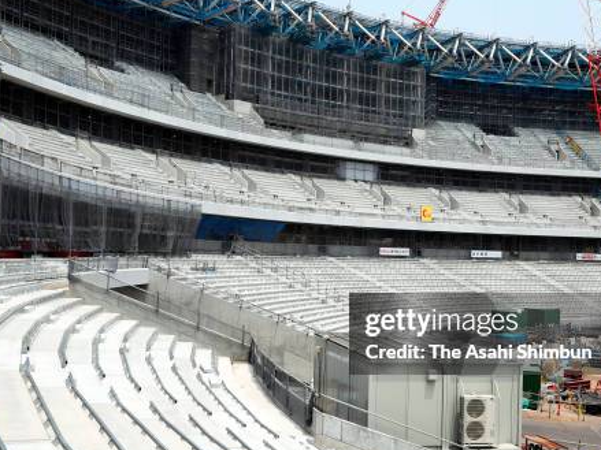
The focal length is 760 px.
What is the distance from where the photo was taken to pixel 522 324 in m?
21.8

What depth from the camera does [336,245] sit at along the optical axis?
5188 cm

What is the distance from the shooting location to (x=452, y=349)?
15.7 metres

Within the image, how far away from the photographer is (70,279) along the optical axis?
69.3ft

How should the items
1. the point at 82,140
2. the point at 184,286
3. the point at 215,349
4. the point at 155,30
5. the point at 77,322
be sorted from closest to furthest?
the point at 77,322 < the point at 215,349 < the point at 184,286 < the point at 82,140 < the point at 155,30

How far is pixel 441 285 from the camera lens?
4551cm

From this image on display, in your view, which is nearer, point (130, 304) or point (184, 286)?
point (130, 304)

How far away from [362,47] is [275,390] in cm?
4212

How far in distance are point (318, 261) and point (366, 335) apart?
28.8 metres

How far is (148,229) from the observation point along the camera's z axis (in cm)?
3313

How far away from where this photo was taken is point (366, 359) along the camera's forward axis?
15.4m

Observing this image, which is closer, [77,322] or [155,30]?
[77,322]

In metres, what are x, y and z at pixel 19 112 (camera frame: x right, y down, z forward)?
(-13.62, -5.45, 36.57)

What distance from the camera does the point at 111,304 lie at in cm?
2046

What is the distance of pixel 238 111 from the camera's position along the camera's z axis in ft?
165

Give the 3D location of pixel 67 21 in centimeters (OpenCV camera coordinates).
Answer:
(-1340, -1174, 4356)

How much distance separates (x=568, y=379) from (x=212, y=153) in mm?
25716

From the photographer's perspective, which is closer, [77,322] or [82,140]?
[77,322]

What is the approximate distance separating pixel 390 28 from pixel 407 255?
52.8 feet

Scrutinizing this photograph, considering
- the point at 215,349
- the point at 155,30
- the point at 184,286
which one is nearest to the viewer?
the point at 215,349

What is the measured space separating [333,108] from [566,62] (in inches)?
763

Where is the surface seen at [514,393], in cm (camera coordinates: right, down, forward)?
(442, 349, 1583)

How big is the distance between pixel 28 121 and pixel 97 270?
1713 cm
